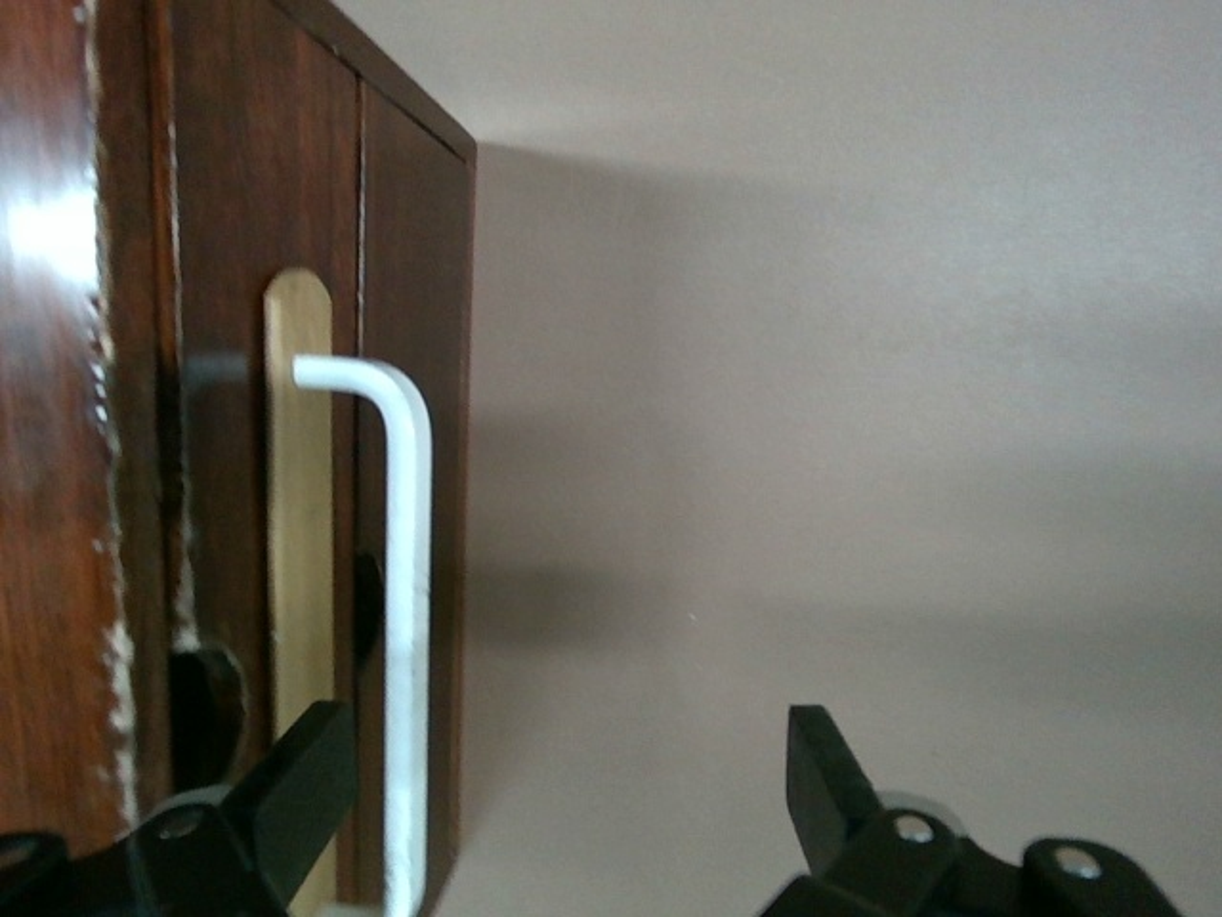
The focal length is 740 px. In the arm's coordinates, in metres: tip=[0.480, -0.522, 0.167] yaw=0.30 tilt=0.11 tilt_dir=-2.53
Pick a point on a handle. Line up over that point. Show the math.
Handle: pixel (375, 381)
Going straight down, the gripper lands at: (636, 556)
Gap right in the picture ≈ -0.048 m
Gap up in the picture ≈ 0.081 m
Picture right, in the arm's axes = (cos(yaw), sin(yaw)) = (cos(0.30), sin(0.30)) = (0.955, 0.296)
Picture up, in the arm's axes = (-sin(yaw), cos(yaw)) = (-0.296, 0.955)
Move = gap right * picture right + gap up * picture up = -0.048 * (0.955, 0.296) + 0.081 * (-0.296, 0.955) = (-0.070, 0.063) m
Target = tip + move = (0.480, -0.522) + (-0.070, 0.063) = (0.410, -0.459) m
Length of the move = sqrt((-0.070)^2 + 0.063^2) = 0.094 m
Lined up to begin with (within 0.02 m)? 0.094 >= 0.02, so no
